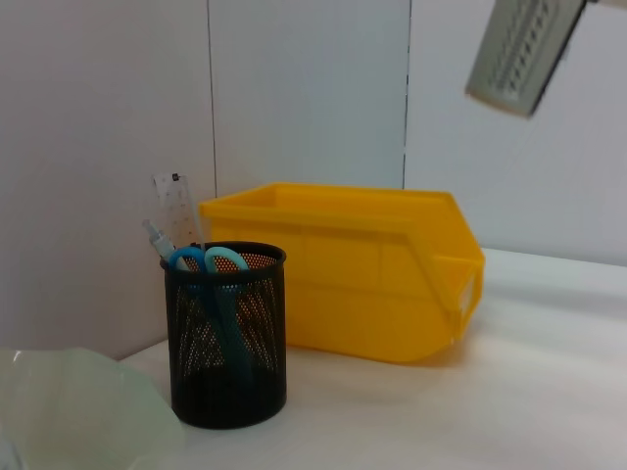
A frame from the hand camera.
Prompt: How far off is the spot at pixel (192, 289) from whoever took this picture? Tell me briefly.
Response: Around 366 millimetres.

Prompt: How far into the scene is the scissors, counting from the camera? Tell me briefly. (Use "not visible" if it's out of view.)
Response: About 376 millimetres.

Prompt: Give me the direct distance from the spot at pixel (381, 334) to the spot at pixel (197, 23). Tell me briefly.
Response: Straight line: 307 millimetres.

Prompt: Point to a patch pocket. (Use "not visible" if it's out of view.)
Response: not visible

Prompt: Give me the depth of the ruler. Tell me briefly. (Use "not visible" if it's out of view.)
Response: 525 millimetres or so.

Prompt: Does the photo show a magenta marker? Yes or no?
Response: no

